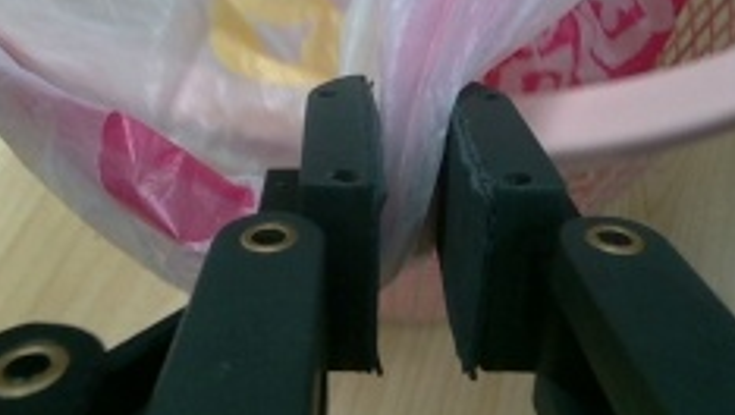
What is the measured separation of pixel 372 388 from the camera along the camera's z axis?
349mm

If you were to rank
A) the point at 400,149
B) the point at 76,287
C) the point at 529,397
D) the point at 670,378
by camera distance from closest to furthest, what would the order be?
the point at 670,378
the point at 400,149
the point at 529,397
the point at 76,287

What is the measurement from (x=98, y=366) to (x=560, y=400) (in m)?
0.052

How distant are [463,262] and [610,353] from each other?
3.3 centimetres

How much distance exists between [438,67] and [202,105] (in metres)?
0.052

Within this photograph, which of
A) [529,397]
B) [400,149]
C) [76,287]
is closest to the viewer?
[400,149]

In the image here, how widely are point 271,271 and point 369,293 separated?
0.019 meters

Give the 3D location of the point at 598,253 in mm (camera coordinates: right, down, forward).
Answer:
(25, 5, 75)

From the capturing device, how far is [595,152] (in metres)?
0.126

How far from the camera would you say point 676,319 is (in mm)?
65

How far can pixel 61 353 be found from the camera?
0.063 m

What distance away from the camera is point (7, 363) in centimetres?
6.2

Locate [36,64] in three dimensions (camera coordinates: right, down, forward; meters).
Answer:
(-0.074, -0.032, 0.147)

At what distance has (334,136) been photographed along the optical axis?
0.310 ft

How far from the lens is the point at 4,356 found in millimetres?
62

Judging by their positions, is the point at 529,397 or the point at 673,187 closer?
the point at 529,397

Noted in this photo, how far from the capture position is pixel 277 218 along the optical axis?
0.264ft

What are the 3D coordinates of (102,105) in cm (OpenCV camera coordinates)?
(-5.7, -2.2, 14.5)

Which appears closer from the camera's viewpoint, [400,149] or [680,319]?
[680,319]

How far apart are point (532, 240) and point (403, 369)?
0.915ft

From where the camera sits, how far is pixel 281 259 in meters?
0.074

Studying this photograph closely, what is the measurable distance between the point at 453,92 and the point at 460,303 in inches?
1.48

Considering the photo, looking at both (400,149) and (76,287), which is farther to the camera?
(76,287)
